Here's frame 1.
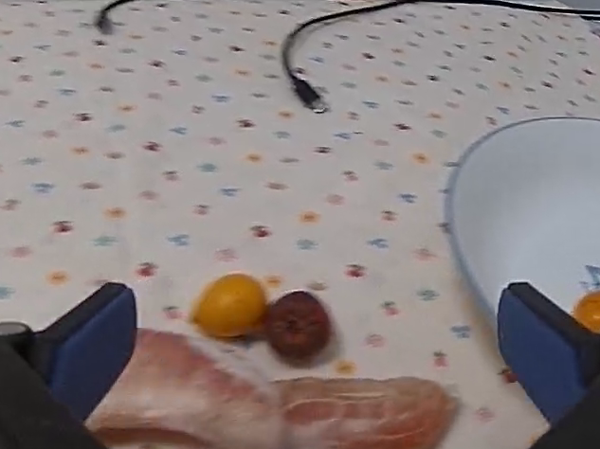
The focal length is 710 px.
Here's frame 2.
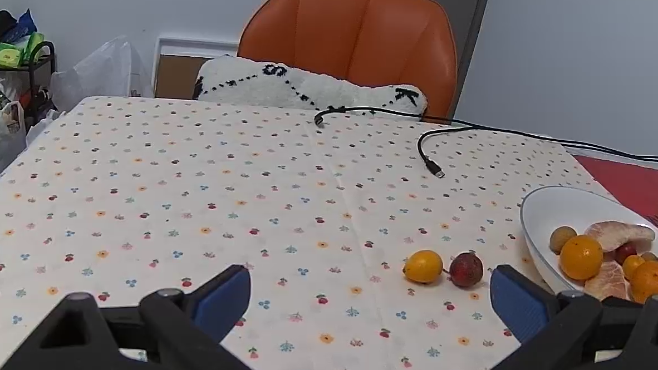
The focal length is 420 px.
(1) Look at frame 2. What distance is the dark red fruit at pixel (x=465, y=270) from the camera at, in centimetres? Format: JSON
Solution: {"answer_cm": 29.3}
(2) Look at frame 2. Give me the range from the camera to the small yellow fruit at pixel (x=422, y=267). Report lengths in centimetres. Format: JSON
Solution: {"answer_cm": 28.9}
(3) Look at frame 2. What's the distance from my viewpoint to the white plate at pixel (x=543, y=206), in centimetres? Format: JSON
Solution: {"answer_cm": 38.1}
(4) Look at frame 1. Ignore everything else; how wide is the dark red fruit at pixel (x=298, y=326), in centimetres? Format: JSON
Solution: {"answer_cm": 2.5}
